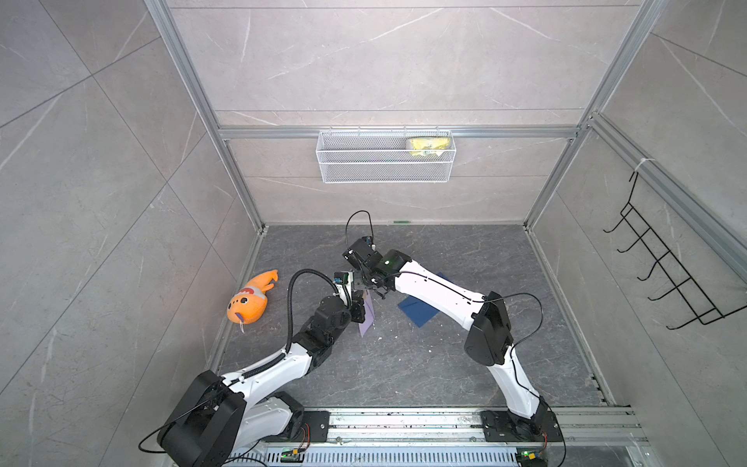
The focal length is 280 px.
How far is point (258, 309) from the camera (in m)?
0.89
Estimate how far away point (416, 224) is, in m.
1.24
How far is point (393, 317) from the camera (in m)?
0.95
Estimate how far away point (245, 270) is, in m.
1.15
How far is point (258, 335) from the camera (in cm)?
91.9
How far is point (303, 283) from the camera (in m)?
1.04
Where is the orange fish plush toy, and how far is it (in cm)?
(247, 306), 88.3 cm
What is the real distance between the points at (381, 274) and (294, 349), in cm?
24.2
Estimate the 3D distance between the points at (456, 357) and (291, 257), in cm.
70.5
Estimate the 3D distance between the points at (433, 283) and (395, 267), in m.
0.09
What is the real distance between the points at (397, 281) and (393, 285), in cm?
2.5
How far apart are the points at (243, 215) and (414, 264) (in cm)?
85.3
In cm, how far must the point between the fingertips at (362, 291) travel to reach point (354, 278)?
9.0
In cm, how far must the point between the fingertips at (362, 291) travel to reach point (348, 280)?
12.1
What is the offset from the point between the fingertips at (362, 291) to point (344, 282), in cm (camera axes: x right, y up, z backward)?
-3.7, 4.3, 12.2
